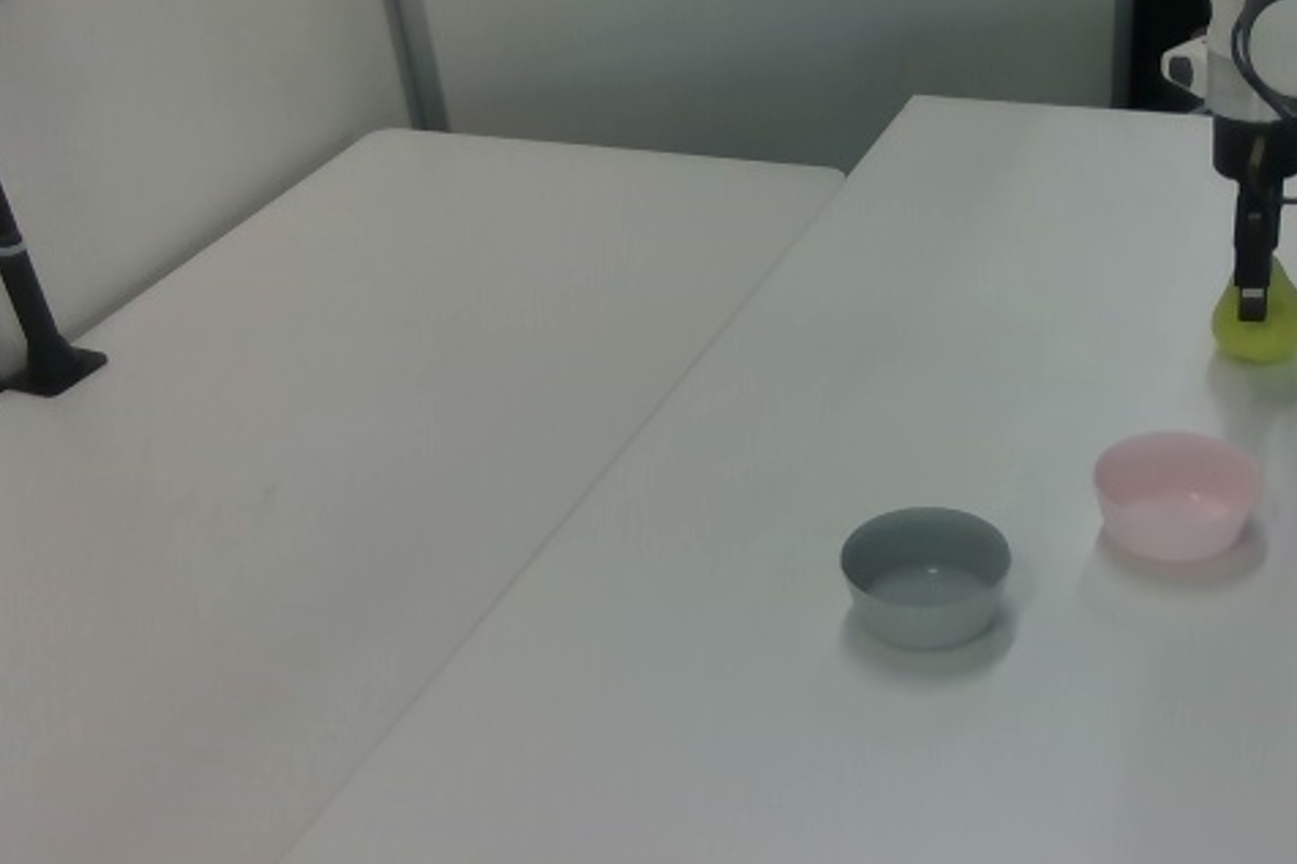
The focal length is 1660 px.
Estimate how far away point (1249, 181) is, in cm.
128.1
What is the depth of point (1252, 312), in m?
1.333
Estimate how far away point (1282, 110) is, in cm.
123.5
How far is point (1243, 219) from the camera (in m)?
1.272
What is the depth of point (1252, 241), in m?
1.277
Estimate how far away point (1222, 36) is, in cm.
122.2
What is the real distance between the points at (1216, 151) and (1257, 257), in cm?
9.0
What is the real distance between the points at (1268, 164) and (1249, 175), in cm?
1.6
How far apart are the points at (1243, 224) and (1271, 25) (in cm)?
20.6
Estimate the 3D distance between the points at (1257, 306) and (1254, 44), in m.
0.268
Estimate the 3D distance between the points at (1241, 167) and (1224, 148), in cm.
1.9
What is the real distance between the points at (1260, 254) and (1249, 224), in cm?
2.6
